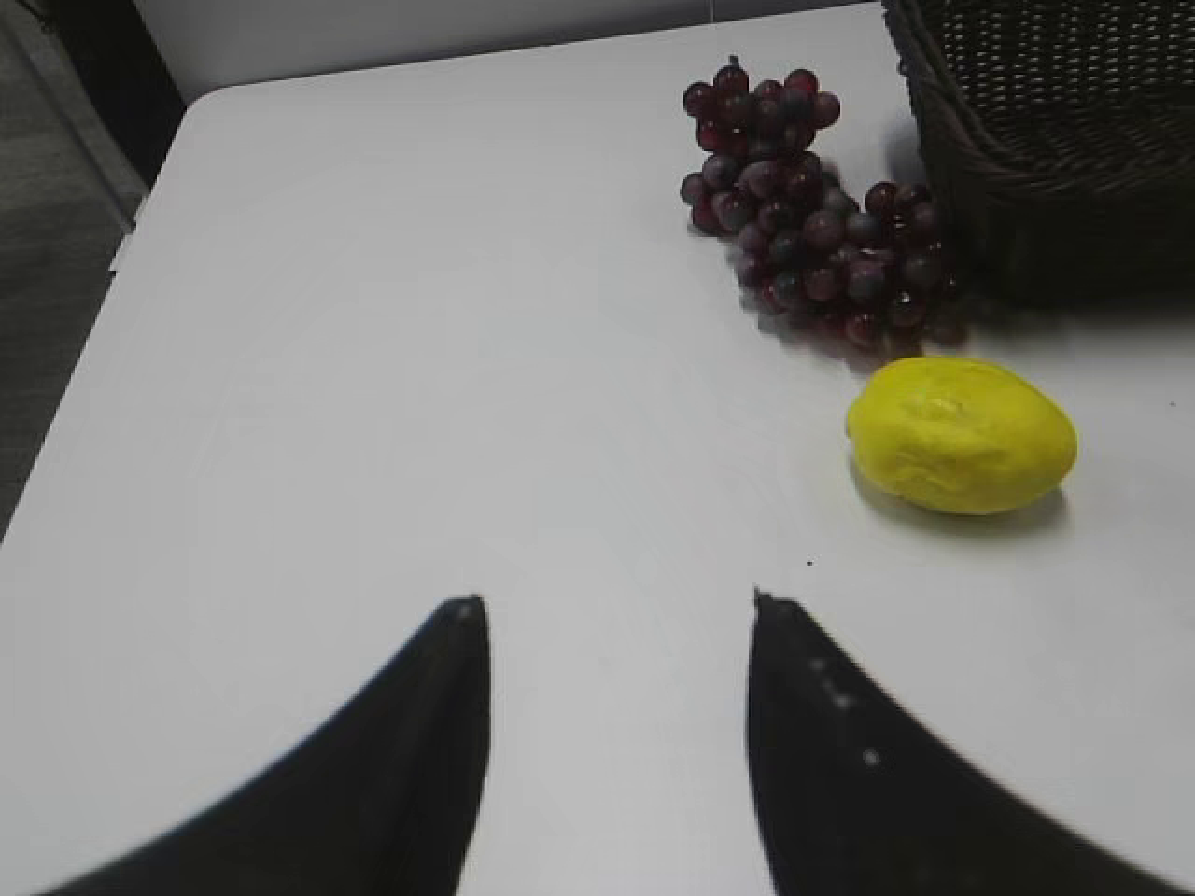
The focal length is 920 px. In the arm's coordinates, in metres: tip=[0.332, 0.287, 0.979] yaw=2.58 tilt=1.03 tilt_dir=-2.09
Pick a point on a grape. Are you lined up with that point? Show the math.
Grape: pixel (805, 213)
Spot straight below the gripper: below the picture
Offset right in the picture ≈ 0.089 m
Offset up in the picture ≈ 0.330 m
Picture right, in the arm's axes = (cos(yaw), sin(yaw)) = (cos(2.58), sin(2.58)) = (-0.846, 0.533)
Picture up, in the arm's axes = (-sin(yaw), cos(yaw)) = (-0.533, -0.846)
Move = offset right · picture right + offset up · picture up = 0.089 · (-0.846, 0.533) + 0.330 · (-0.533, -0.846) = (-0.251, -0.232) m
Target = tip + move = (0.332, 0.287) + (-0.251, -0.232) = (0.081, 0.055) m
Distance to move = √((-0.251)² + (-0.232)²) = 0.342 m
Lined up (within 0.02 m)? 0.342 ≥ 0.02, so no
